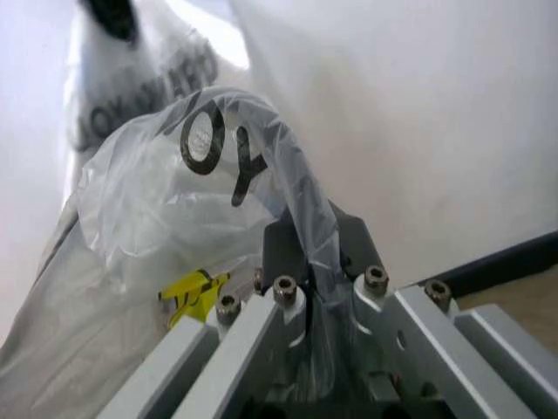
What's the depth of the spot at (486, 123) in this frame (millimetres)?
392
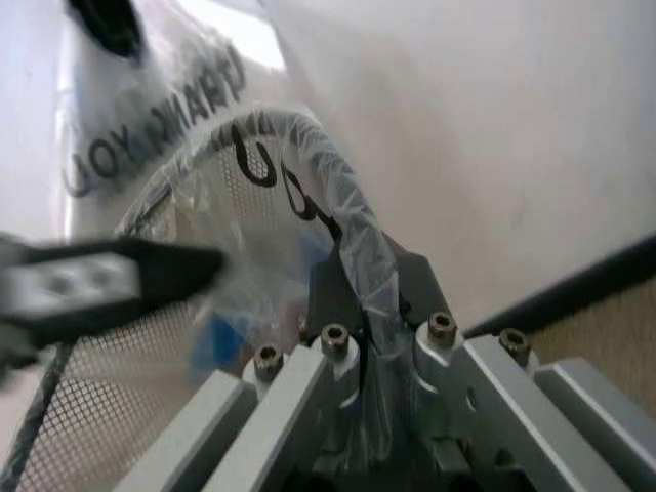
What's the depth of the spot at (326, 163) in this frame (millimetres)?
125
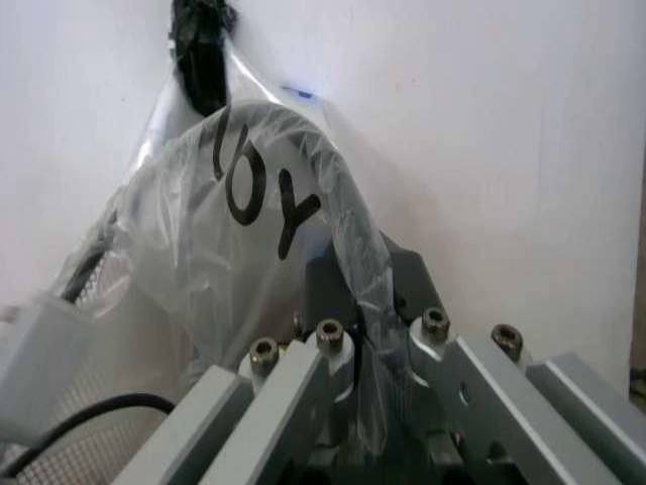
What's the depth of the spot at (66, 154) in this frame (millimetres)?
449
